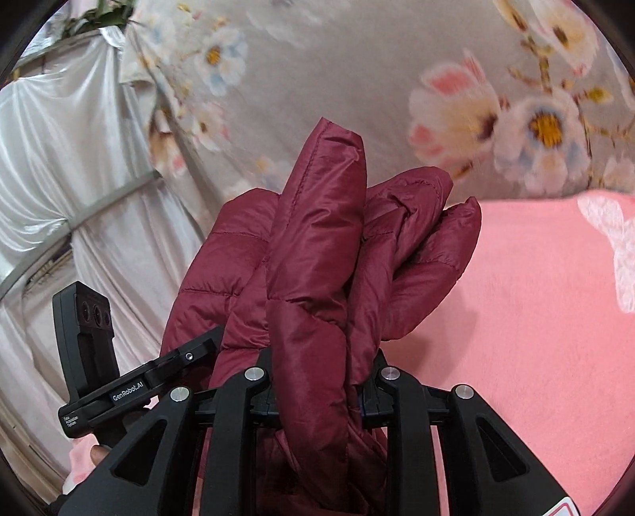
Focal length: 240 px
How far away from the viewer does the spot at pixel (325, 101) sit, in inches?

approx. 14.0 in

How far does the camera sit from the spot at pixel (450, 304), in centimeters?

approx. 28.3 cm

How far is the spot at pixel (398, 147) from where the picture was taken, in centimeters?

approx. 36.9 cm

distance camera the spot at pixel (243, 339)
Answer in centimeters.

approx. 11.0 cm

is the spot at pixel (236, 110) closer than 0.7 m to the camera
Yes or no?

yes

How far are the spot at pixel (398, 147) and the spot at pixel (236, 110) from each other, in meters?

approx. 0.350 m

